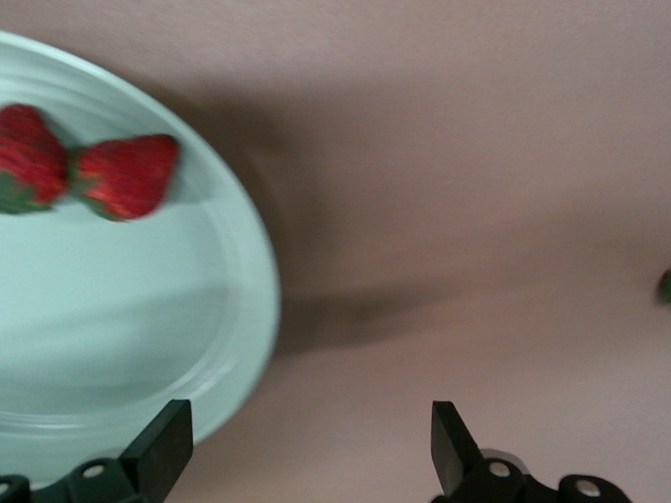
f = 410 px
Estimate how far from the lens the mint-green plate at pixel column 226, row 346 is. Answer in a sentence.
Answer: The camera is 19.6 cm from the mint-green plate at pixel column 226, row 346.
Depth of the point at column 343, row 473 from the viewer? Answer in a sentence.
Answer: I'd say 27.4 cm.
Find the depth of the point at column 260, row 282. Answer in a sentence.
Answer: It's roughly 17.8 cm from the lens.
